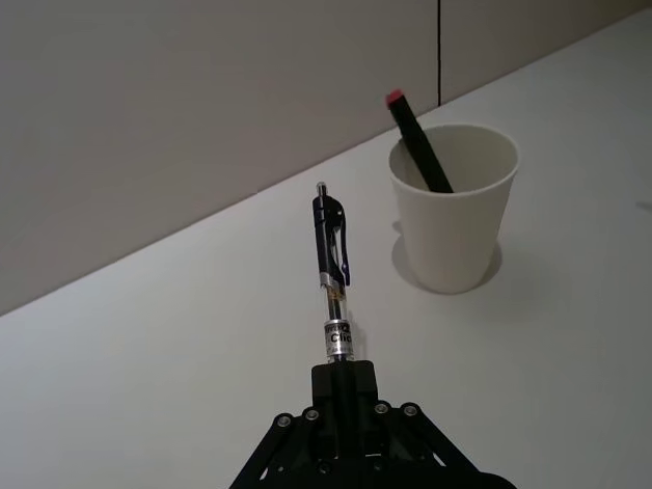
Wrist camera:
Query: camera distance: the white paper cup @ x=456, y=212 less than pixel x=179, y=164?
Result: Yes
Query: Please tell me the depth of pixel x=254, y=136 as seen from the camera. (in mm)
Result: 427
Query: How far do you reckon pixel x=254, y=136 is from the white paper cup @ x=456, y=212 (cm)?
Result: 24.7
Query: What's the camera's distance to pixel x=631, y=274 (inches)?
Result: 11.6
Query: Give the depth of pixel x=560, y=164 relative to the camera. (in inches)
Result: 14.9
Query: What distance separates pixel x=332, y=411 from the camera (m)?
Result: 0.151
